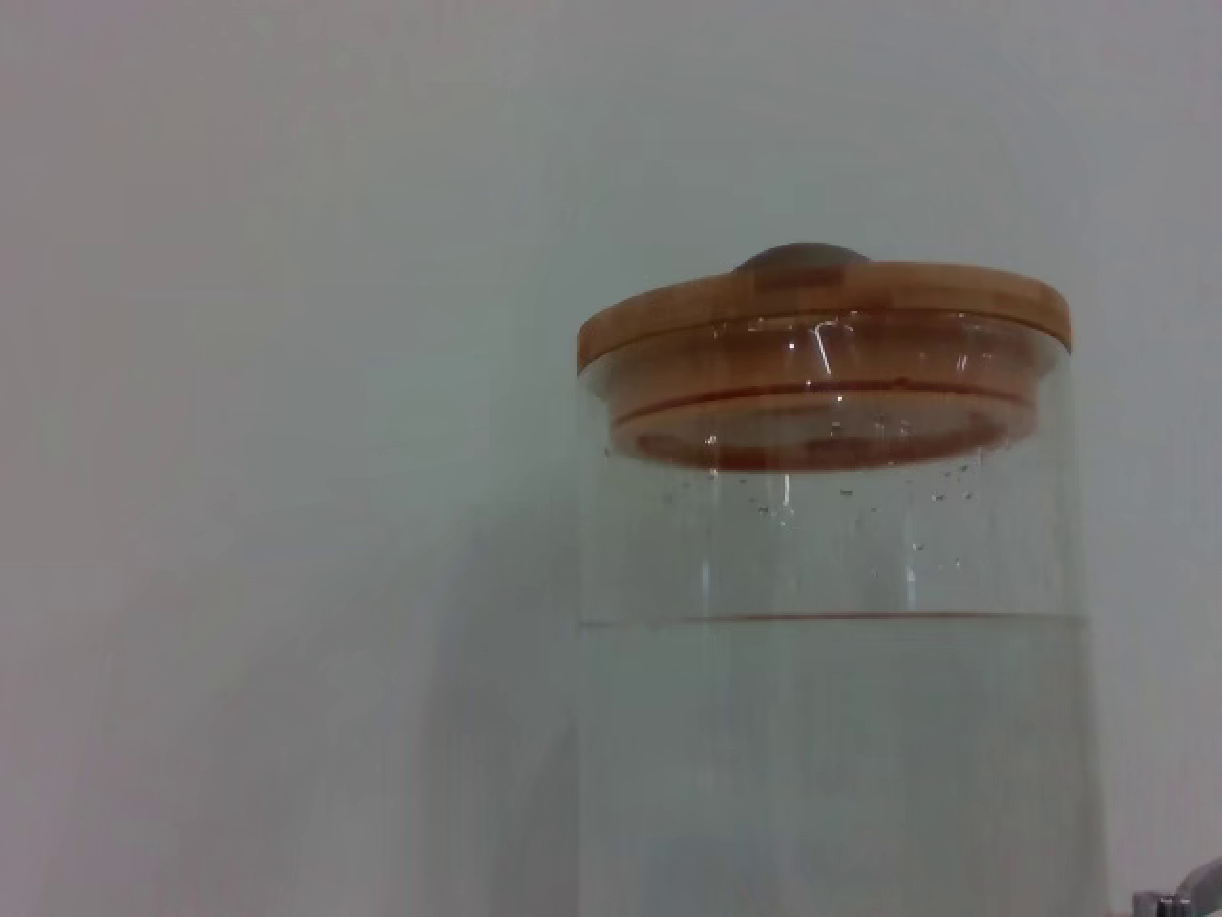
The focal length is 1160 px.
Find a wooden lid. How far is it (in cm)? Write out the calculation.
Location: (804, 277)
Endpoints: (599, 311), (1053, 290)
Size in the image = sqrt((1053 - 599)^2 + (311 - 290)^2) = 454 px
Actual size: about 12.5 cm
Distance from the camera = focal length * actual size / size in the image = 1160 * 12.5 / 454 = 31.9 cm
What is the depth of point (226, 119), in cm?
45.9
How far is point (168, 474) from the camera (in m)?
0.436
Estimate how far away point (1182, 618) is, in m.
0.555
